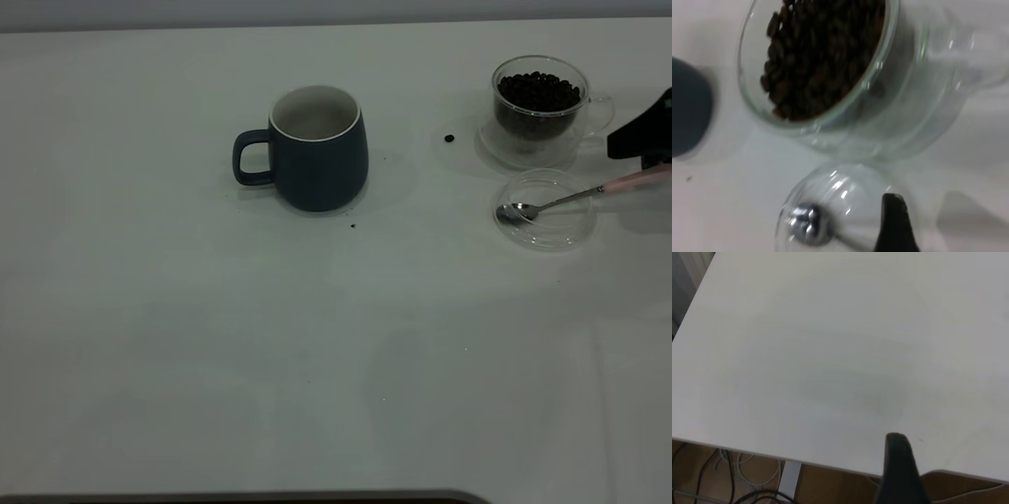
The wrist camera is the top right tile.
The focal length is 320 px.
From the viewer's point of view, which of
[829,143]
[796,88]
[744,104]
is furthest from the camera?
[744,104]

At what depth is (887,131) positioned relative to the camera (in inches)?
7.64

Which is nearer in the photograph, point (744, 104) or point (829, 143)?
point (829, 143)

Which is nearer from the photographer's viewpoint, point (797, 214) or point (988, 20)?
point (988, 20)

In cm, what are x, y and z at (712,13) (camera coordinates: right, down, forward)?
(-12.6, -11.7, 32.7)

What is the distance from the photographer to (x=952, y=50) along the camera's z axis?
18.2 cm

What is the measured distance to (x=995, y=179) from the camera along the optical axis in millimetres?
163

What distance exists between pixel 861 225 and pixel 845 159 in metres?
0.043

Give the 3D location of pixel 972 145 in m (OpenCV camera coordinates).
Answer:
(0.072, 0.009, 0.173)

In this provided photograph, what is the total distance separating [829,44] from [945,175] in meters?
0.094

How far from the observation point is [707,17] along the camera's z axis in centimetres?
33.1

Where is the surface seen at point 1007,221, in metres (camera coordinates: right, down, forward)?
(0.082, 0.045, 0.157)

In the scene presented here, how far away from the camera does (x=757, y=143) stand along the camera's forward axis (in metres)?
0.257

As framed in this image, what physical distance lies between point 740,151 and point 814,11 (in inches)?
5.86

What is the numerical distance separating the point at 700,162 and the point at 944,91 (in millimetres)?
219

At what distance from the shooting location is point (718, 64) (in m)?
0.304

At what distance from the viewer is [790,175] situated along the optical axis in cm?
23.3

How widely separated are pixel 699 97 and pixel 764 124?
7.0cm

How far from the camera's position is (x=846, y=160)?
21.0 cm

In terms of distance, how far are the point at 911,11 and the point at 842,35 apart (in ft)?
0.237

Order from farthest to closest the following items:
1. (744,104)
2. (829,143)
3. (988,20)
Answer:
(744,104), (829,143), (988,20)

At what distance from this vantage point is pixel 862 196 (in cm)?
20.0

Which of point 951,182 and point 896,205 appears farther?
point 951,182
